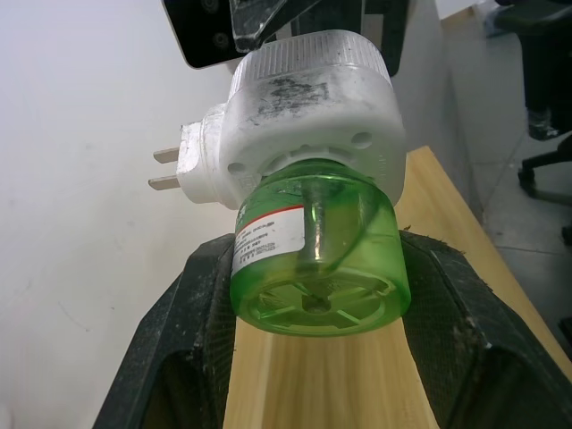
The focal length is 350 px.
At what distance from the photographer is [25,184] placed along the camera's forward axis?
0.918 ft

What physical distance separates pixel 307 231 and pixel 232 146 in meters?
0.031

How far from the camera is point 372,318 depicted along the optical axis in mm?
83

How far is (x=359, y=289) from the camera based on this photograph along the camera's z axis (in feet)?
0.239

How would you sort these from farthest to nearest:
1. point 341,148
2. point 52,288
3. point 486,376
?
point 52,288 → point 341,148 → point 486,376

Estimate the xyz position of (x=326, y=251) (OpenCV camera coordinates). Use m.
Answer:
(0.008, 0.007, 0.068)

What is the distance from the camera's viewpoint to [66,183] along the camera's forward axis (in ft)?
1.037

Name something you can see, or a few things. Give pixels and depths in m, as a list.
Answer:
- heater [308, 117]: 0.086 m
- bottle [313, 259]: 0.067 m

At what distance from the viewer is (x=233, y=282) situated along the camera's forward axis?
7.5 cm

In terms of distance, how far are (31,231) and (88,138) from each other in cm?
12.8

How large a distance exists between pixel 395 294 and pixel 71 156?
35.1 centimetres

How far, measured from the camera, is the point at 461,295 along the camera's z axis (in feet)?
0.212

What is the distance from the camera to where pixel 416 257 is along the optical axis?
0.080m

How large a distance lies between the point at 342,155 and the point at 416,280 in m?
0.036

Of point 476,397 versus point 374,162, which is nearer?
point 476,397

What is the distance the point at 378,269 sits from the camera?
2.71 inches

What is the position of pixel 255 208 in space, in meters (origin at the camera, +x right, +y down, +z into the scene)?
(-0.007, -0.001, 0.079)

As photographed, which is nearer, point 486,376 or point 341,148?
point 486,376
